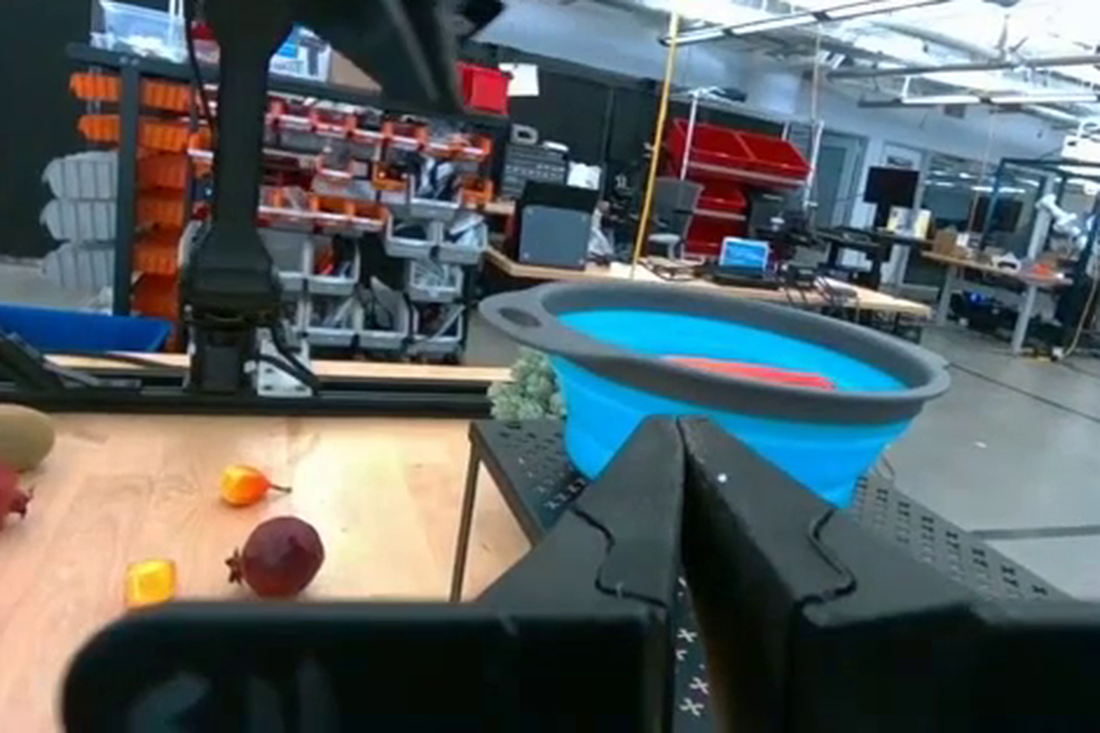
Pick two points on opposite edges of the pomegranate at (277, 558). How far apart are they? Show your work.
Real size ≈ 4.5 cm
Edges: (251, 536), (308, 585)
Size in the image = sqrt((308 - 251)^2 + (585 - 536)^2) = 75 px
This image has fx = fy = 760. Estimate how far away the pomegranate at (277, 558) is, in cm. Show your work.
Distance from the camera = focal length * real size / size in the image = 760 * 4.5 / 75 = 45.6 cm
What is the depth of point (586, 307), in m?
0.422
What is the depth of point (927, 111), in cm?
596.1
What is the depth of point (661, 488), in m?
0.080
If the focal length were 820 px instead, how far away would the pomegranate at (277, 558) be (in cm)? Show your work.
Distance from the camera = focal length * real size / size in the image = 820 * 4.5 / 75 = 49.2 cm
